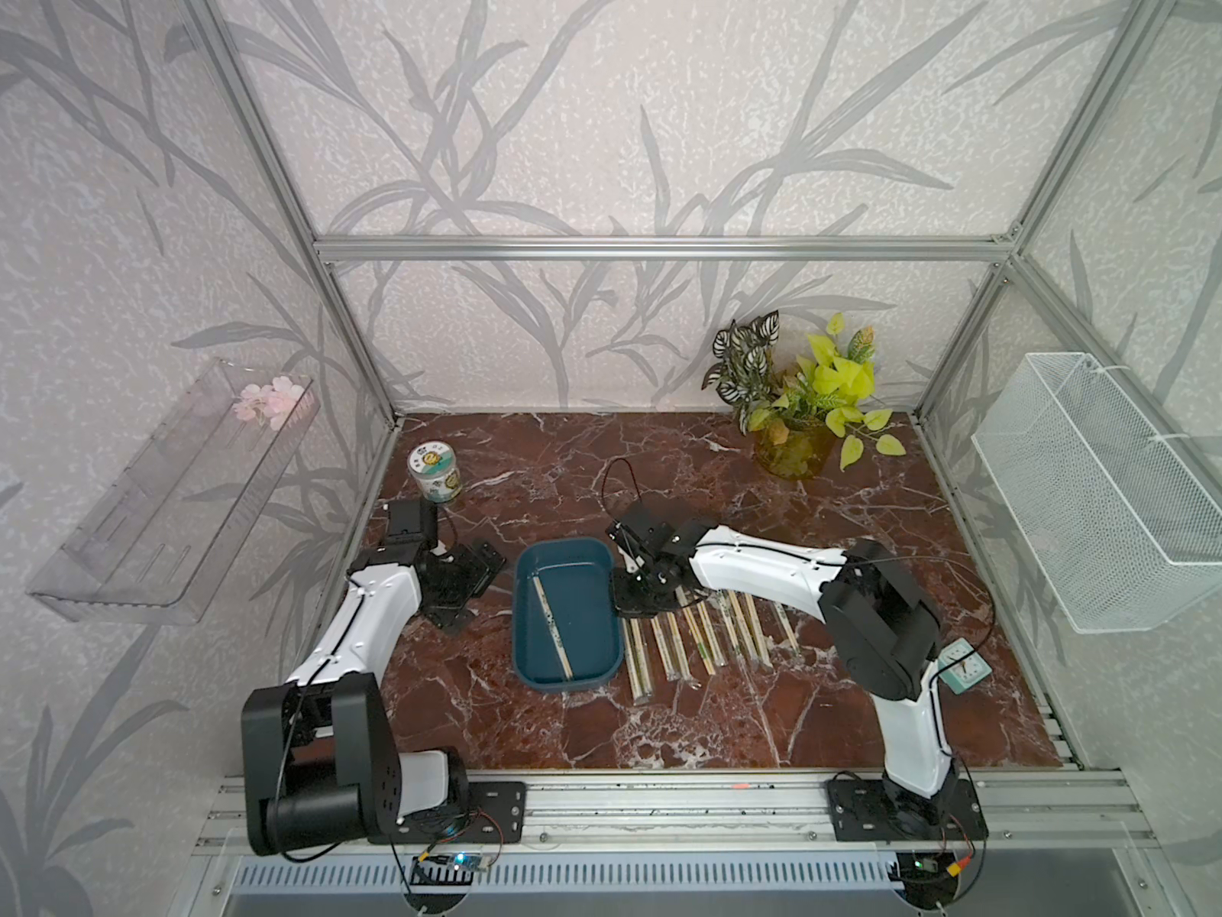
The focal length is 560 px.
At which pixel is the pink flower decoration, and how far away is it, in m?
(276, 400), 0.773 m
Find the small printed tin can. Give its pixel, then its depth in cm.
(433, 464), 103.5 cm
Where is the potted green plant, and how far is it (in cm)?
(792, 417), 98.8 cm
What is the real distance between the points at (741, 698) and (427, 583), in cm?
49.7
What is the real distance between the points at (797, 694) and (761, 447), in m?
0.471
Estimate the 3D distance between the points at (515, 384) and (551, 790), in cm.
77.6
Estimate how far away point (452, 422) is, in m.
1.220
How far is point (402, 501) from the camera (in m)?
0.713
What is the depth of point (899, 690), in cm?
51.2
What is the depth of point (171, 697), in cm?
69.6
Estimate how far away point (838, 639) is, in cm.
52.5
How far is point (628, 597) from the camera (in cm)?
81.2
